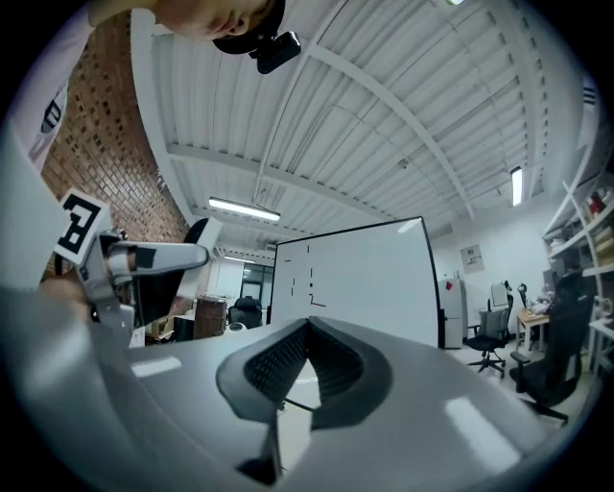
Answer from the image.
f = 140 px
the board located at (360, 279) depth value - 86.1 cm
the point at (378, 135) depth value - 132.7 cm
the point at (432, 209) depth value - 248.8 cm
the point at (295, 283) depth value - 110.1 cm
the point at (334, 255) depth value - 101.2 cm
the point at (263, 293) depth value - 407.4 cm
